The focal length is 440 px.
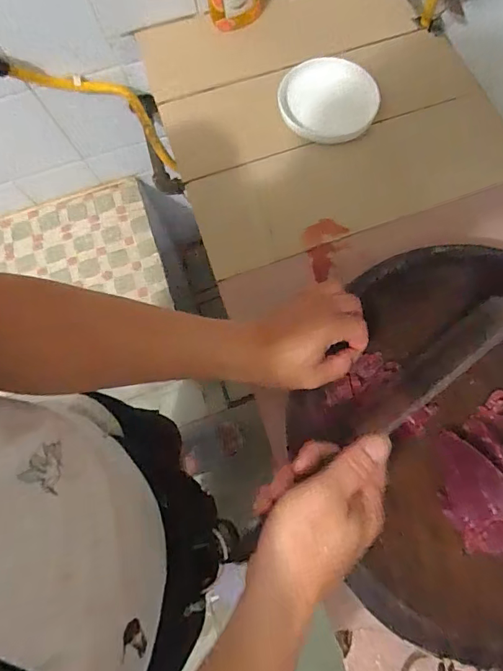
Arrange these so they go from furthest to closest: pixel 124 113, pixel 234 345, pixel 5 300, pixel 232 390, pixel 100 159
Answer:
1. pixel 232 390
2. pixel 100 159
3. pixel 124 113
4. pixel 234 345
5. pixel 5 300

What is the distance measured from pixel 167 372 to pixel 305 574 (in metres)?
0.186

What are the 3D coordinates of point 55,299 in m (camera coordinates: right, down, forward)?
(-0.150, -0.032, 0.352)

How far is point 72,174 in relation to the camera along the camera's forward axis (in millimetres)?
941

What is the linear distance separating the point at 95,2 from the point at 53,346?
567 mm

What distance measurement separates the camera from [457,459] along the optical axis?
404 mm

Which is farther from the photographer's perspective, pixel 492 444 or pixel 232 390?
pixel 232 390

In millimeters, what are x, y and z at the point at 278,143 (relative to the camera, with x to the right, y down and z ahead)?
(37, -268, 566)

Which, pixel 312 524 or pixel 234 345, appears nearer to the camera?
pixel 312 524

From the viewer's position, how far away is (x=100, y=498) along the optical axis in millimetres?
381

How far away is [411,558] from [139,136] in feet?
2.775

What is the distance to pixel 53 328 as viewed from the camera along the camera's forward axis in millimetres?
350

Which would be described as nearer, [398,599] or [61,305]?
[61,305]

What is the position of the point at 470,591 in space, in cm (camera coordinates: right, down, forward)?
(19.1, 21.4, 40.5)

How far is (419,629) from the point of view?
401 mm

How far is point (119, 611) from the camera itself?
14.14 inches

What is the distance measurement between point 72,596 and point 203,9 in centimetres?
72.9

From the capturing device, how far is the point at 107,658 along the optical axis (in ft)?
1.117

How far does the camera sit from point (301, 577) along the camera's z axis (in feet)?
0.947

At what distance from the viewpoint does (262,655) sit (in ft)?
0.911

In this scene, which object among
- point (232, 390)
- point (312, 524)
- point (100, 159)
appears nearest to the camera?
point (312, 524)

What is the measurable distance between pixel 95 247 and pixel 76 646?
789mm
